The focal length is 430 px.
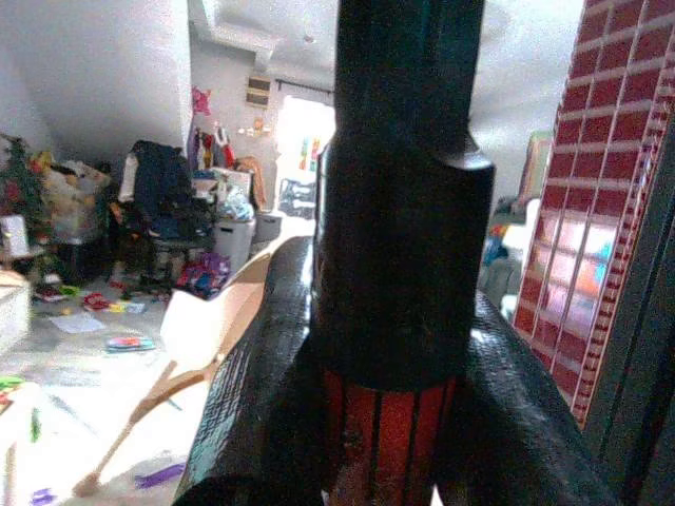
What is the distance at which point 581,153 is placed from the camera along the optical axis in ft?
1.91

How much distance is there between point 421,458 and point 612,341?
0.61 meters

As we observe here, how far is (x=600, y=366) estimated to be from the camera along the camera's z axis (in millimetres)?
570

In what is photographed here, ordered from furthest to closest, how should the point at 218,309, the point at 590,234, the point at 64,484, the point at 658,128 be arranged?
the point at 64,484 > the point at 218,309 > the point at 590,234 > the point at 658,128

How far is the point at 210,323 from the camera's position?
39.83 inches

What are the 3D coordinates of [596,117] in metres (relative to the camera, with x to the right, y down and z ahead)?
(0.337, -0.176, 0.562)

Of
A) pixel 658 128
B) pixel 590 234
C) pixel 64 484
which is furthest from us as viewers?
pixel 64 484

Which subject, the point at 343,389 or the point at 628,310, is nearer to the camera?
the point at 343,389

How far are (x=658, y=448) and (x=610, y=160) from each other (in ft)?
1.31

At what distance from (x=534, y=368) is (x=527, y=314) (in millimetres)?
696

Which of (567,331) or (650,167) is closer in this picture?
(650,167)

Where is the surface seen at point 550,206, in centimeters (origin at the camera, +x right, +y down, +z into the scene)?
(31.3, -6.8, 64.1)

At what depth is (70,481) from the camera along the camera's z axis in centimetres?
124.9

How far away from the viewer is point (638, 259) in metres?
0.52

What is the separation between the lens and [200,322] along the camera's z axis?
102.9cm

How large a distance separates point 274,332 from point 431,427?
0.085ft

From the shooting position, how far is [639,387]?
0.57m

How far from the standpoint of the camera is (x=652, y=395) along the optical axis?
1.876 ft

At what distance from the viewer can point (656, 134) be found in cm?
49.1

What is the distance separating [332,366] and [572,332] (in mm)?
650

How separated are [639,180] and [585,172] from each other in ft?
0.25

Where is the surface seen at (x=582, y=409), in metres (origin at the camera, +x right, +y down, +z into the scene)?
(0.337, 0.220, 0.593)

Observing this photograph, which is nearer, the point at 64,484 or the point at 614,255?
the point at 614,255
